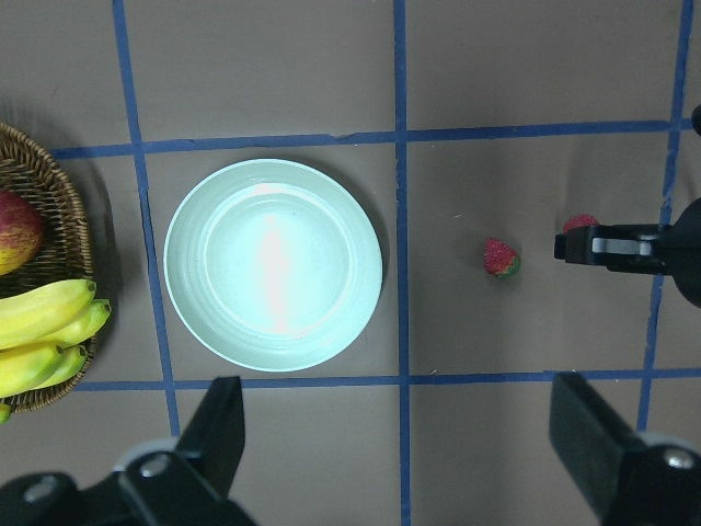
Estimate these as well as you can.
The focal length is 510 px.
Query: How far are point (596, 135) and point (62, 201) from each other in centimetres?
Result: 47.7 centimetres
Query: How far are point (342, 299) and point (134, 102) from each other in centimetres?
Result: 25.6 centimetres
Query: How far are point (524, 89) and point (152, 204) from each other in centimetres?
Result: 34.8 centimetres
Query: Depth of point (152, 204) from the viewer in centimetres?
Result: 47.5 centimetres
Query: What's the depth to point (62, 201) in centimetres?
Result: 45.8 centimetres
Query: Depth to point (524, 89), please. Report lengths in centimetres.
Result: 44.1 centimetres
